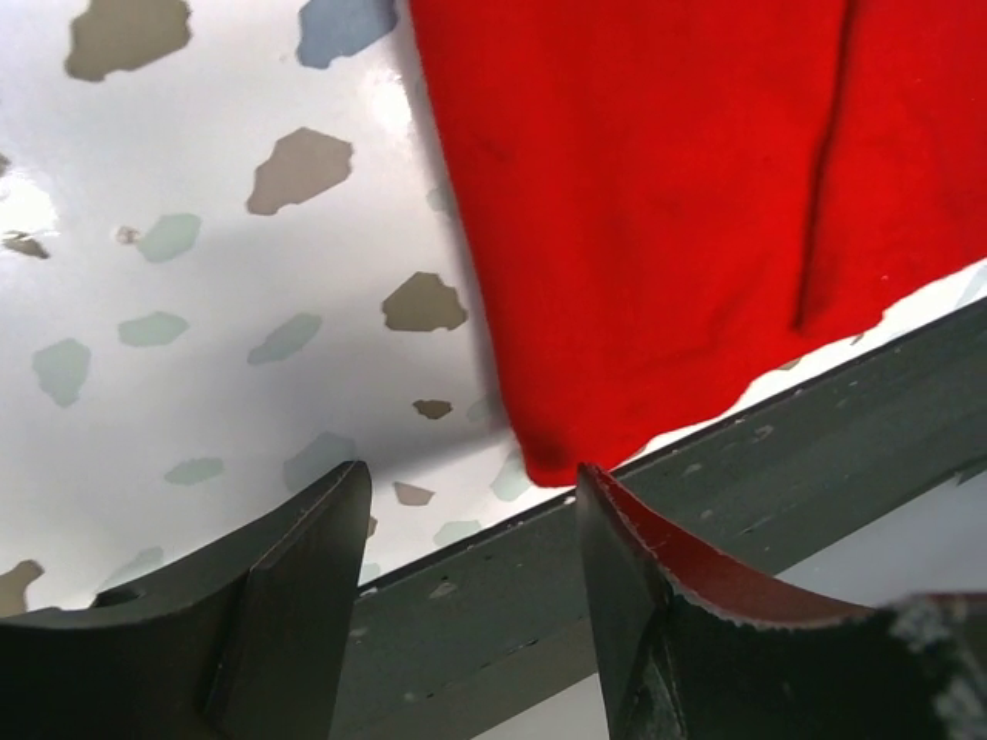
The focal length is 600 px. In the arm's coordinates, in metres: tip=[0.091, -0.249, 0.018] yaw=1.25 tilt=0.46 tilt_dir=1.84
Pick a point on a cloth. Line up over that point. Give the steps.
Cloth: at (704, 188)
Spot straight below the gripper: (453, 442)
Offset right in the image ≈ 0.064 m
Offset up in the image ≈ 0.060 m
Image right, in the arm's axes = (cos(yaw), sin(yaw)) = (cos(1.25), sin(1.25)) = (0.315, 0.949)
Image up, in the arm's axes = (-sin(yaw), cos(yaw)) = (-0.949, 0.315)
Move = offset right * image right + offset up * image up = 0.064 * (0.315, 0.949) + 0.060 * (-0.949, 0.315) = (-0.037, 0.080) m
Target = tip + move = (0.091, -0.249) + (-0.037, 0.080) = (0.054, -0.169) m
Length of the move = sqrt((-0.037)^2 + 0.080^2) = 0.088 m
Already lined up (within 0.02 m)? 0.088 >= 0.02, so no
